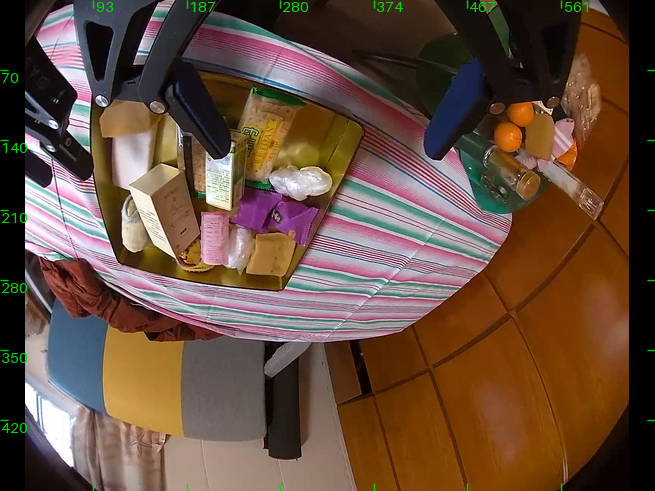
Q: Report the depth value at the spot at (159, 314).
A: ~43.7 cm.
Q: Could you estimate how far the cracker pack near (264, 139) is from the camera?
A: ~20.9 cm.
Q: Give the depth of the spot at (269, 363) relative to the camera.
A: ~84.8 cm.
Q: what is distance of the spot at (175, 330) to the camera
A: ~53.7 cm.
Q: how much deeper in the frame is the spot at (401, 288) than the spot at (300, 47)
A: ~33.8 cm.
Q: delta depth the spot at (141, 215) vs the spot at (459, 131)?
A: ~12.6 cm.
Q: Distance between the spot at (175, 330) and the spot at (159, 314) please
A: ~14.2 cm.
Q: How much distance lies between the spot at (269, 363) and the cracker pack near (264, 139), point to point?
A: ~94.4 cm.
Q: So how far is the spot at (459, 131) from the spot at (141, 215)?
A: ~29.8 cm.
